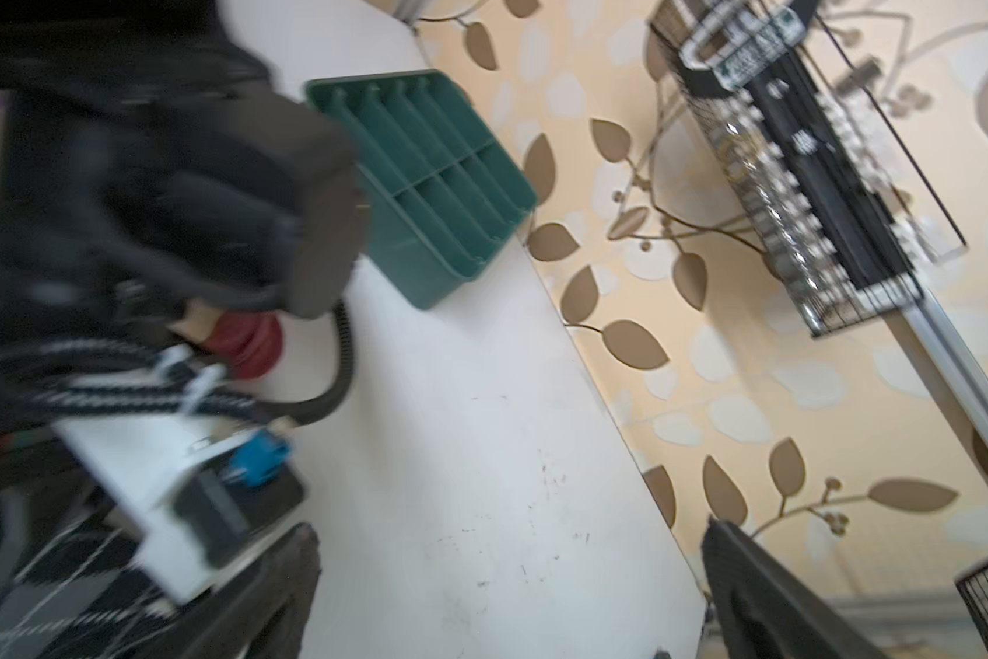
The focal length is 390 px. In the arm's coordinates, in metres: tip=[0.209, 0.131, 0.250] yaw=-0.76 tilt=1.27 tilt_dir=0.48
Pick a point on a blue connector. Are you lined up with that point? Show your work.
Blue connector: pixel (260, 456)
Where the gripper would land if lowered straight down: (202, 607)
Gap right in the picture ≈ -0.035 m (measured in the arm's xy plane; from this camera angle, the point appears right of the landing spot)
Gap up in the picture ≈ 0.037 m
Picture right, in the arm's axes = (cos(yaw), sin(yaw)) = (cos(-0.76), sin(-0.76)) = (0.725, -0.689)
Picture up, in the arm's axes = (-sin(yaw), cos(yaw)) = (0.689, 0.725)
Move = gap right × picture right + gap up × picture up = -0.035 × (0.725, -0.689) + 0.037 × (0.689, 0.725) = (0.000, 0.051) m
Target = tip + move = (0.209, 0.131) + (0.000, 0.051) = (0.209, 0.182) m
Distance to move = √(0.000² + 0.051²) = 0.051 m
Lined up (within 0.02 m)? 0.051 ≥ 0.02, so no
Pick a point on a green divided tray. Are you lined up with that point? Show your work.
Green divided tray: pixel (450, 196)
Where the gripper would land if lowered straight down: (202, 607)
Gap right in the picture ≈ 0.088 m
Gap up in the picture ≈ 0.397 m
Picture right, in the arm's axes = (cos(yaw), sin(yaw)) = (cos(-0.76), sin(-0.76)) = (0.725, -0.689)
Picture up, in the arm's axes = (-sin(yaw), cos(yaw)) = (0.689, 0.725)
Move = gap right × picture right + gap up × picture up = 0.088 × (0.725, -0.689) + 0.397 × (0.689, 0.725) = (0.337, 0.227) m
Target = tip + move = (0.209, 0.131) + (0.337, 0.227) = (0.546, 0.358) m
Distance to move = √(0.337² + 0.227²) = 0.406 m
Lined up (within 0.02 m)? 0.406 ≥ 0.02, so no
